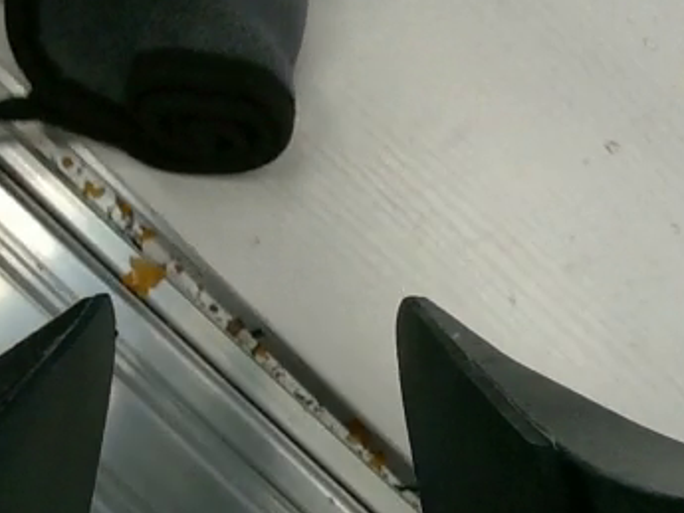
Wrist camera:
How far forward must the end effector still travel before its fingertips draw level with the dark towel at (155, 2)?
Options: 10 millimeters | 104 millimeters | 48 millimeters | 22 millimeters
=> 104 millimeters
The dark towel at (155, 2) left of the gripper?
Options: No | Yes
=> Yes
